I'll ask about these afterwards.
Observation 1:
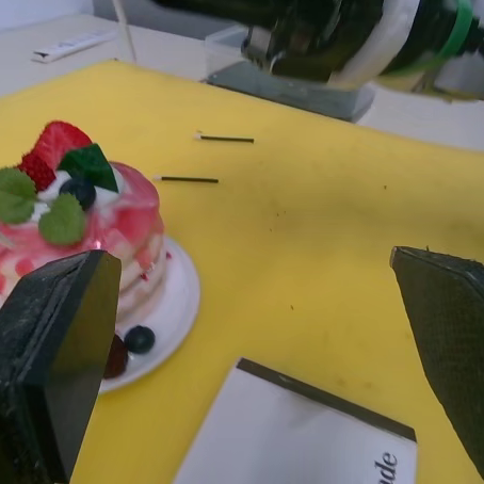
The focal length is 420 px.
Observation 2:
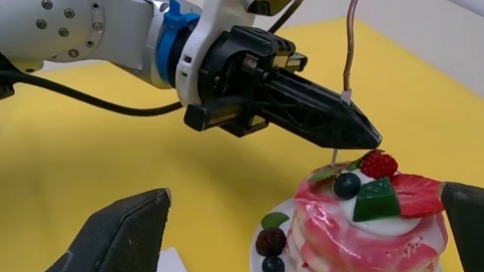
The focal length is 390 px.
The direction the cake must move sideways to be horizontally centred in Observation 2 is left.
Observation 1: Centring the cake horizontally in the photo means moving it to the right.
